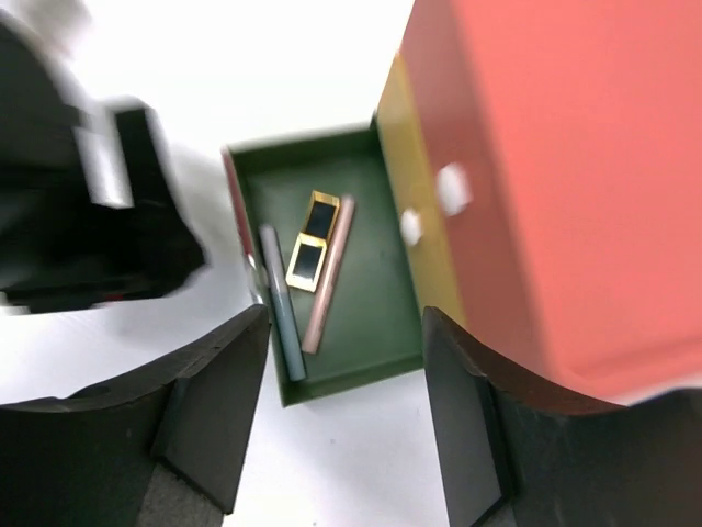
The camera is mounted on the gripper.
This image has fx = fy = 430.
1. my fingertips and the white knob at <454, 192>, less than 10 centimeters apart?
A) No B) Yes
B
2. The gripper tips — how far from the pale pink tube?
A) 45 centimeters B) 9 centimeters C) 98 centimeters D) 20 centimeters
D
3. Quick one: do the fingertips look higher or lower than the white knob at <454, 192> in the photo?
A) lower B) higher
A
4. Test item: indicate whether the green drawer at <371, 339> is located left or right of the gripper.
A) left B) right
B
